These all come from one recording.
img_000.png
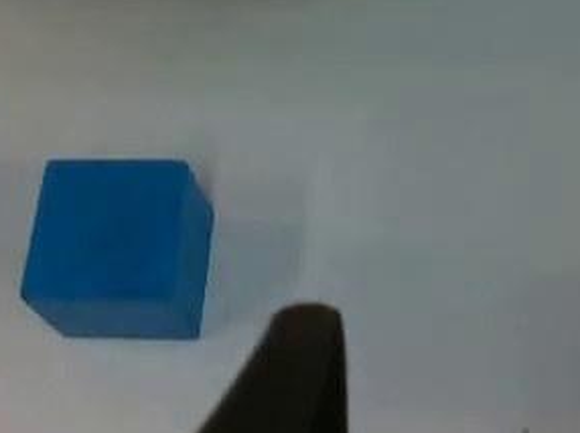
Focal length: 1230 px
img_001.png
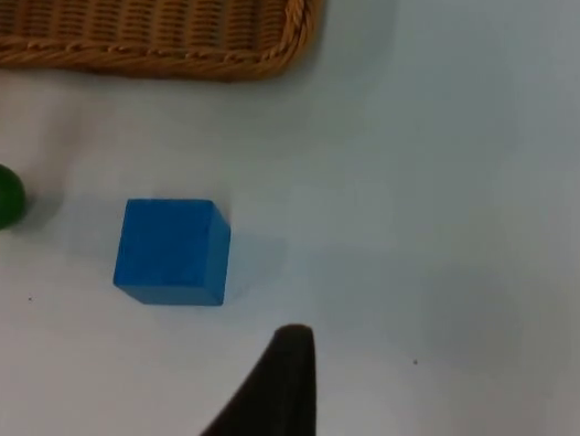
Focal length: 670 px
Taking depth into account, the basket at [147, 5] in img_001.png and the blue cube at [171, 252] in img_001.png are 20.2 cm apart.
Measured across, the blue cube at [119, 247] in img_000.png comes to 6.3 cm.
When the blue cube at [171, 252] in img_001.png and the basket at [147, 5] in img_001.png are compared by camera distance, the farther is the basket.
